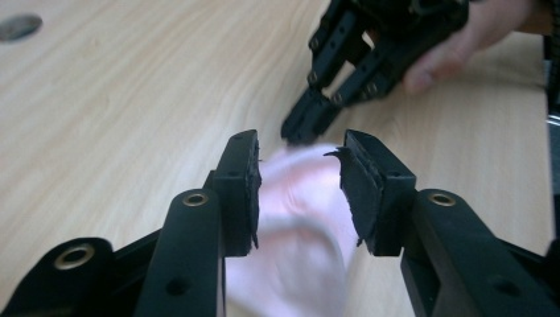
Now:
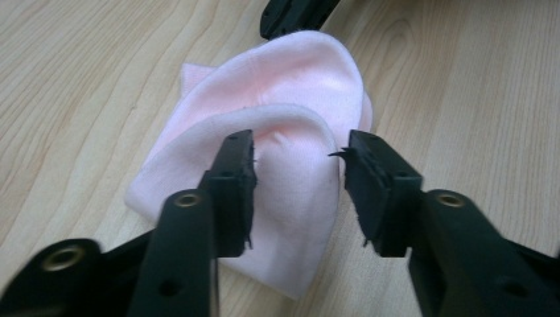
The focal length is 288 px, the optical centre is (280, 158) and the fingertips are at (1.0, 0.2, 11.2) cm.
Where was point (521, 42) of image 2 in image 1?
[485, 133]
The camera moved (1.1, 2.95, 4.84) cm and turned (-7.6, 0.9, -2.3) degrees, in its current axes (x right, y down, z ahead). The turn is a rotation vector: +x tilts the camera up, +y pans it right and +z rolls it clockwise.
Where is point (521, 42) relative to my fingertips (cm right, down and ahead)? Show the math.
Same point in image 1: (485, 133)
Lens distortion: small
Without the rotation = (485, 133) rotated by (7.6, -0.9, 2.3) degrees = (484, 103)
Shift in y = 103 - 42 = 61 px
Pixels from centre = 103 - 158 = -55 px
Depth = (focal length × move down - pixels from centre × move ahead) / shift = (288 × 2.95 - (-55) × 4.84) / 61 = (849.6 - (-266.2)) / 61 = 1115.8 / 61 = 18.3 cm
Right of the camera ≈ 15.5 cm
Down from the camera ≈ -7.5 cm
From the fingertips = (right, down, depth) - fingertips = (15.5, -7.5, 18.3) - (1.0, 0.2, 11.2) = (14.5, -7.7, 7.1) cm
Is that point where the fingertips would close? no
